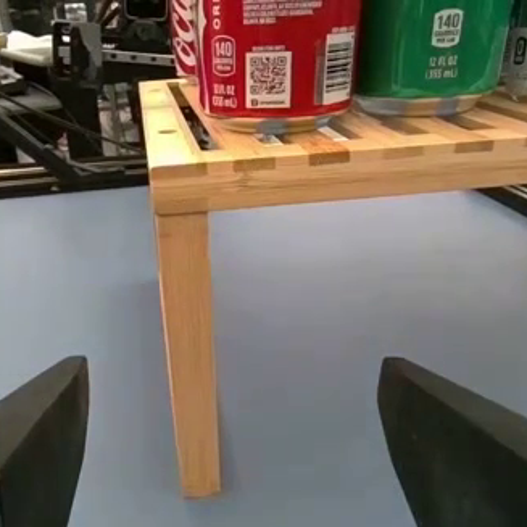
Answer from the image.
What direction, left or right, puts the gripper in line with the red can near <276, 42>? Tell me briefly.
Easy: right.
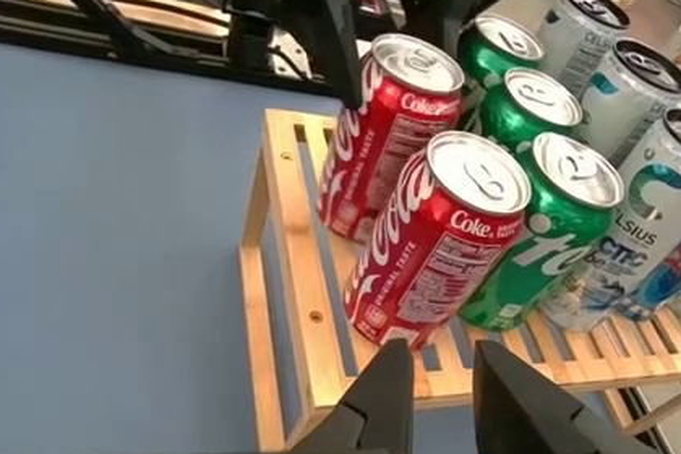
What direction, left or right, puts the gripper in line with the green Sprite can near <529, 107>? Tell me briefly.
Easy: right.
